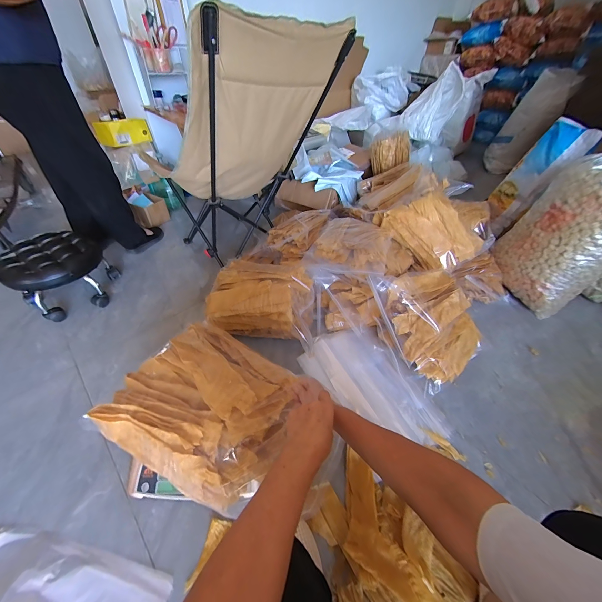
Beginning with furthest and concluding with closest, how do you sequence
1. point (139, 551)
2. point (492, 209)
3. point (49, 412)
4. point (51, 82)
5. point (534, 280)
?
point (492, 209) → point (534, 280) → point (51, 82) → point (49, 412) → point (139, 551)

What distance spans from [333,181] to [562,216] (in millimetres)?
968

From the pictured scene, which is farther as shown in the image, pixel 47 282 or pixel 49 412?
pixel 47 282

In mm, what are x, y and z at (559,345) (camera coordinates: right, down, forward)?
(995, 172, 1028)

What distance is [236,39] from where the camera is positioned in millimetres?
658

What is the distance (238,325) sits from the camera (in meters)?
0.930

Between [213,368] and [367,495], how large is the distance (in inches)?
19.52

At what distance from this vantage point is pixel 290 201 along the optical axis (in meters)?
1.633

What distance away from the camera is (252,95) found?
77.8cm

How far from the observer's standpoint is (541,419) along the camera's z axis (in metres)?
0.822

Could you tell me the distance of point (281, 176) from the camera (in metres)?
1.199

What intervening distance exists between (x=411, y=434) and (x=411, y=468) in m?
0.529

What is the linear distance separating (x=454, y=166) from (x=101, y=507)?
2.601m

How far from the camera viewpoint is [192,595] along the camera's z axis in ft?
0.773

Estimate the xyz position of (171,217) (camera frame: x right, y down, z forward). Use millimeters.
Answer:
(-783, -507, 1609)

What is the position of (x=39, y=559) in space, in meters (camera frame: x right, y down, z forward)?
(-0.561, 0.553, 0.572)

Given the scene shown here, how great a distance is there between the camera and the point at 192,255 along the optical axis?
4.767 feet

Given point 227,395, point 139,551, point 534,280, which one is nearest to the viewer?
point 227,395

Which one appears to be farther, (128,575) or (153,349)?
(153,349)

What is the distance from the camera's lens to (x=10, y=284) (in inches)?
34.47

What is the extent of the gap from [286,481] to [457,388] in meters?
0.791

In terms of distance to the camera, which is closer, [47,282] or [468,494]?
[468,494]

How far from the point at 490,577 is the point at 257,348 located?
80.4cm
